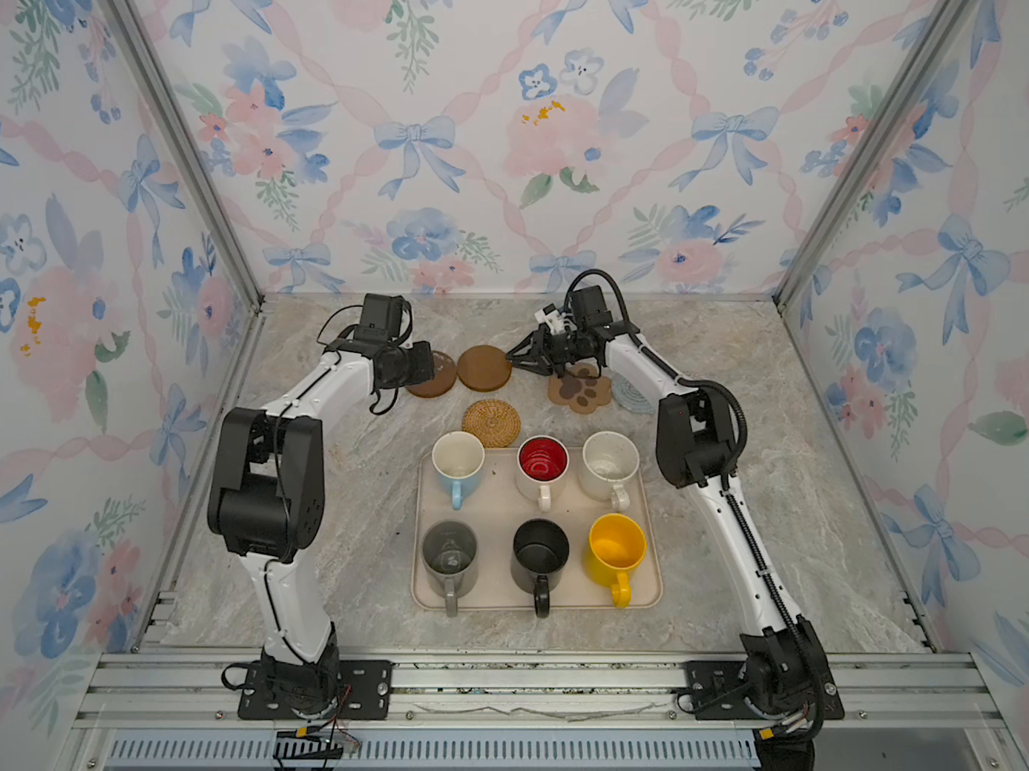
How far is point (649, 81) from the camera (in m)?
0.905
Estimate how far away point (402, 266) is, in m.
1.203
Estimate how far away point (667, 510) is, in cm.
92.1
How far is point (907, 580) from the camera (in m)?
0.902
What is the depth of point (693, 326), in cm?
117.9
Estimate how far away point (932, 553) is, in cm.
85.2
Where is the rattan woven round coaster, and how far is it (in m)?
(495, 423), 1.022 m
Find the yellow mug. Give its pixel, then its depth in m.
(617, 543), 0.859 m
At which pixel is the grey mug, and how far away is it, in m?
(450, 552), 0.842 m
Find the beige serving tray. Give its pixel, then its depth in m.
(496, 505), 0.930 m
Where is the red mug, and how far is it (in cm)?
(542, 461), 94.6 cm
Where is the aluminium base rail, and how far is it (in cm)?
(452, 710), 74.2 cm
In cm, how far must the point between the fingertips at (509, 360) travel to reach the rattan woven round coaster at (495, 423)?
14.7
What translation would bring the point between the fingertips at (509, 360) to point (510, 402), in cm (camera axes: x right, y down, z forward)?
-0.1, 7.9, -5.2
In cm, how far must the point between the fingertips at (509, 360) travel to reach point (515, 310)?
15.0
